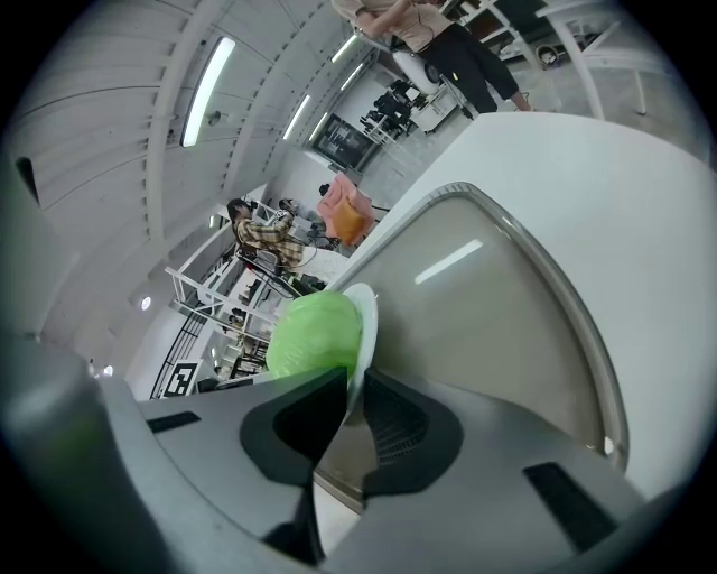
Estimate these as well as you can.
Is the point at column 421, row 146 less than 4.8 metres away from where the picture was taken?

yes

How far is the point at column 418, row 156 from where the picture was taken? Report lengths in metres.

2.26

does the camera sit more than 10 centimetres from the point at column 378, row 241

yes

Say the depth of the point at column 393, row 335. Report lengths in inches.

5

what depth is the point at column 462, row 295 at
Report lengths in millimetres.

96

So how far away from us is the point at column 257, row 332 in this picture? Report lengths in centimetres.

197

